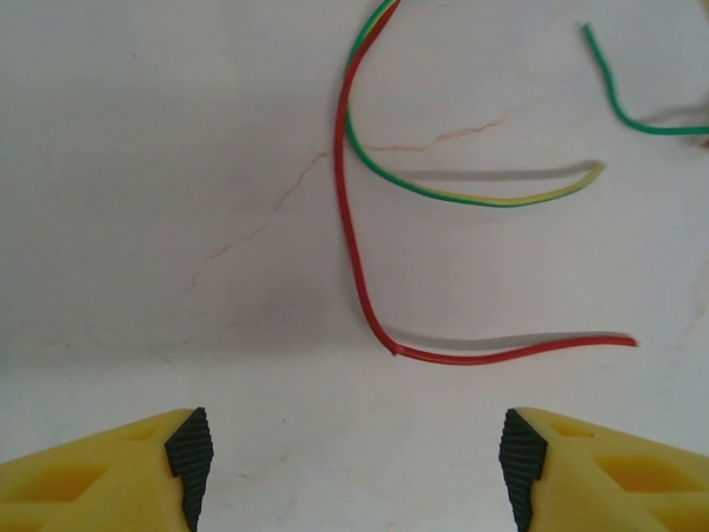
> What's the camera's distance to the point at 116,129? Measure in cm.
15.3 cm
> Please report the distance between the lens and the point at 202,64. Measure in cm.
16.0 cm
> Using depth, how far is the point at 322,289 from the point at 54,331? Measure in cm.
8.7 cm
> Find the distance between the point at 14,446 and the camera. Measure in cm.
13.9 cm
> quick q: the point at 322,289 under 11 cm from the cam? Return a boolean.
false
